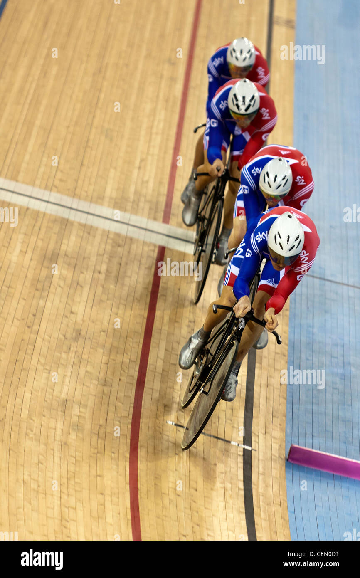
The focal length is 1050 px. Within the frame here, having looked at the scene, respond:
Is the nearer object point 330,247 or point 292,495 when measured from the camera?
point 292,495

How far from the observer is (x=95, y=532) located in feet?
20.0

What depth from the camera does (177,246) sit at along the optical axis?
9148 mm

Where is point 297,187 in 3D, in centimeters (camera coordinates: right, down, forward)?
(72, -62, 643)

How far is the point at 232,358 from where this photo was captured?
217 inches

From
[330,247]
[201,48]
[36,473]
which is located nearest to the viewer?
[36,473]

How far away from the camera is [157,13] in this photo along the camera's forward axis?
1287 centimetres

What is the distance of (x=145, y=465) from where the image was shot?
6.79m

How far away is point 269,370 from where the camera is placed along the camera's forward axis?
26.2 ft

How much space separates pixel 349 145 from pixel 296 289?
120 inches

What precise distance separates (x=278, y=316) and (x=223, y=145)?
1.84 meters

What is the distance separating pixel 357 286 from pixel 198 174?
6.74 ft

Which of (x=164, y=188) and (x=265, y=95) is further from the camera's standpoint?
(x=164, y=188)

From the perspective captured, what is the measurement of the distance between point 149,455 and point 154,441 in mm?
145

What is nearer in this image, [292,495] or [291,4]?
[292,495]

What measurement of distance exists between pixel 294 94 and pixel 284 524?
6.68 meters

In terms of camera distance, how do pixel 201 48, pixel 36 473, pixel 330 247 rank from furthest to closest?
1. pixel 201 48
2. pixel 330 247
3. pixel 36 473

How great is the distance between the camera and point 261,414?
7.57 meters

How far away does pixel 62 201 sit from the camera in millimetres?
9320

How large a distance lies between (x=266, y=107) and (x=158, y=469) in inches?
101

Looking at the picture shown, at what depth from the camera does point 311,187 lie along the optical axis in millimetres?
6527

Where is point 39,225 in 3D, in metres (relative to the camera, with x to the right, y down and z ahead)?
(-1.19, -0.54, 8.87)

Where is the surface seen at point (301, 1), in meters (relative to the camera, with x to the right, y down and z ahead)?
(1.67, -3.97, 14.43)
